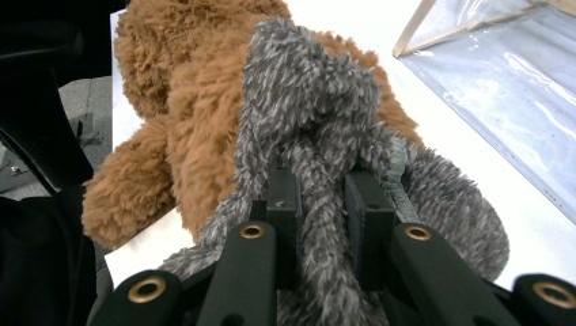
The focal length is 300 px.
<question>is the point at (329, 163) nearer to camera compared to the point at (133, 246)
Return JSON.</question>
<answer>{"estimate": true}</answer>
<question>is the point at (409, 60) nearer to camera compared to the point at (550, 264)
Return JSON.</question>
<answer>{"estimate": false}</answer>
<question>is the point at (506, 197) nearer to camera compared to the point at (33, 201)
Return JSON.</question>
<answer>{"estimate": true}</answer>
